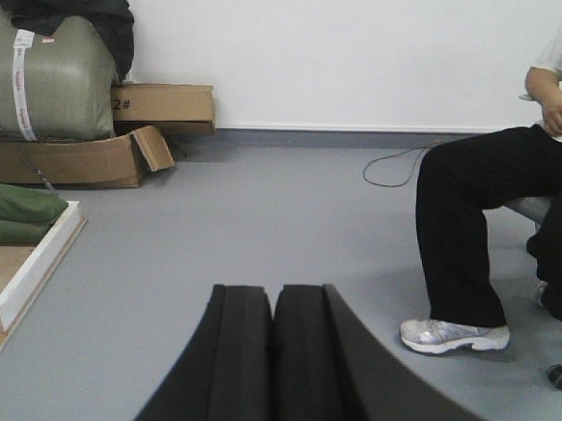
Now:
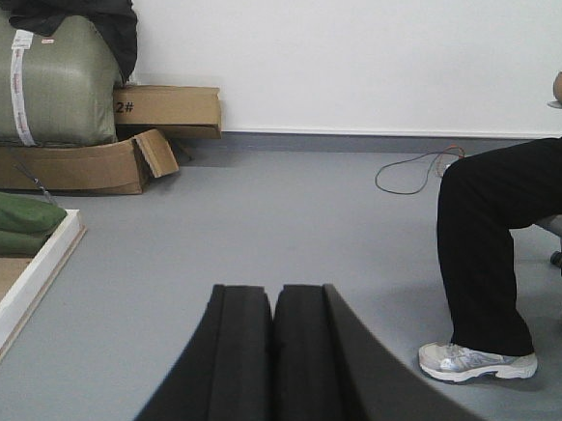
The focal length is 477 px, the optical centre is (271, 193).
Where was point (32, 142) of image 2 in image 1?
[33, 137]
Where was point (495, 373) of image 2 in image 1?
[471, 345]
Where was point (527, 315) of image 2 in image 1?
[503, 294]
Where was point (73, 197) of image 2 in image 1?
[73, 190]
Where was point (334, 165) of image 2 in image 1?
[324, 160]
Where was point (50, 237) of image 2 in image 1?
[53, 226]
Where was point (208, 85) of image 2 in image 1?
[202, 83]
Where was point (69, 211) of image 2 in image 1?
[70, 203]
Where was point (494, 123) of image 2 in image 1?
[477, 119]
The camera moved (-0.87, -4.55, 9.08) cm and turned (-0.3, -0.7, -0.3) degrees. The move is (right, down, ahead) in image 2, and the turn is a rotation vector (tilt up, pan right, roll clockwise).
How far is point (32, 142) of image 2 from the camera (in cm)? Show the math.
In image 1: (33, 137)
Lens distortion: small
Corrected for the turn = (33, 137) rotated by (0.3, 0.7, 0.3) degrees = (40, 134)
Parallax in x = 40 − 32 = 8 px, too small to triangulate
Depth ≈ 194.5 cm
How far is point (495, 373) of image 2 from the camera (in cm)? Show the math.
In image 1: (471, 345)
Lens distortion: small
Corrected for the turn = (471, 345) rotated by (0.3, 0.7, 0.3) degrees = (477, 344)
Parallax in y = 344 − 373 = -29 px
Pixels from centre = 344 − 193 = 151 px
Depth = (focal length × move down − pixels from centre × move ahead) ÷ parallax = (477 × (-4.55) − 151 × 9.08) ÷ (-29) = (-2170.35 − 1371.08) ÷ (-29) = -3541.43 ÷ (-29) = 122.1 cm
